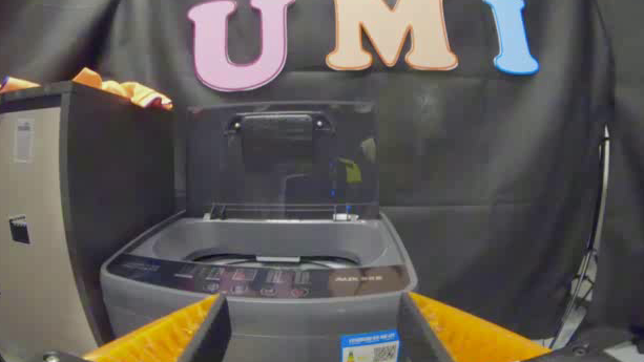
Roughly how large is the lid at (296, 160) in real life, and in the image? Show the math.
True size ~ 33.9 cm
Edge pixels: (186, 160), (374, 160)
Size in the image = 374 - 186 = 188 px
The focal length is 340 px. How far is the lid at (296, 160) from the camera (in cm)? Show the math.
Depth = focal length * true size / size in the image = 340 * 33.9 / 188 = 61.3 cm
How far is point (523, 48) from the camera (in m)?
0.810
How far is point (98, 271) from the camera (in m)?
0.340
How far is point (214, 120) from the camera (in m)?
0.589
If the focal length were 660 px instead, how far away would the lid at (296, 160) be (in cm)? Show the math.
Depth = focal length * true size / size in the image = 660 * 33.9 / 188 = 119.0 cm
